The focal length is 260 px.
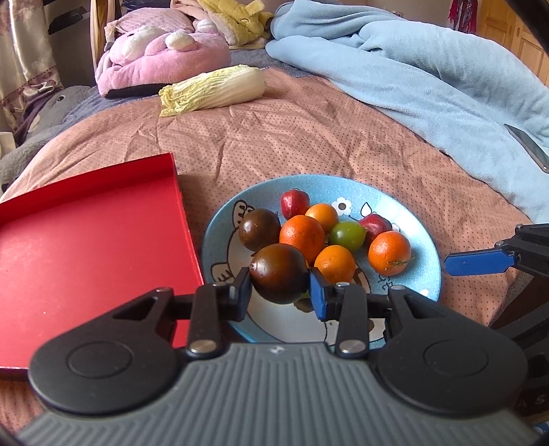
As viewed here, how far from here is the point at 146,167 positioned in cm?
28.2

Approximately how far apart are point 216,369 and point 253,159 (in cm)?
29.8

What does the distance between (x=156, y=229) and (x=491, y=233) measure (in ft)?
1.26

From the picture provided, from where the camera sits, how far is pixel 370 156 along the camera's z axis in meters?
0.34

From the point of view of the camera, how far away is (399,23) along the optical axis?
1.451 ft

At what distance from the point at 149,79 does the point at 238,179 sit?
39.6 centimetres

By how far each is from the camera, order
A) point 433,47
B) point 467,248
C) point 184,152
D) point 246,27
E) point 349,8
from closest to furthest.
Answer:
point 467,248, point 184,152, point 433,47, point 349,8, point 246,27

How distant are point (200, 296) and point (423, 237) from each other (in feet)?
0.67

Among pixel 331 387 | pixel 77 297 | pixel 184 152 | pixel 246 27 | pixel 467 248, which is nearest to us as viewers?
pixel 331 387

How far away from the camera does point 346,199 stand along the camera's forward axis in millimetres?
274

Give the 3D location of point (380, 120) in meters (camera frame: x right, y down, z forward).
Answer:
(0.200, -0.179, 0.454)

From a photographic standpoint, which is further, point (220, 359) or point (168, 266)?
point (168, 266)

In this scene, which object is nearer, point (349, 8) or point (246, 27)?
point (349, 8)

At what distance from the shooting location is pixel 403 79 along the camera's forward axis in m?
0.40

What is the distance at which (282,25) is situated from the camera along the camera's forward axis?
79.6 cm

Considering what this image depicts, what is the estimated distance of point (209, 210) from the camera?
0.26 metres

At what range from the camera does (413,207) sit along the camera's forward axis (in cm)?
27.1

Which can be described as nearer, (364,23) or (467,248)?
(467,248)

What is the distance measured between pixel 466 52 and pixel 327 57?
33.0 cm

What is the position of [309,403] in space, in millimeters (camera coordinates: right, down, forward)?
(6, 38, 40)

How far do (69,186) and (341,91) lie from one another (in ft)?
1.88

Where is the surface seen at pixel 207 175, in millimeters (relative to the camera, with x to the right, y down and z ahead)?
(-87, -44, 303)

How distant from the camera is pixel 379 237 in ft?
0.67
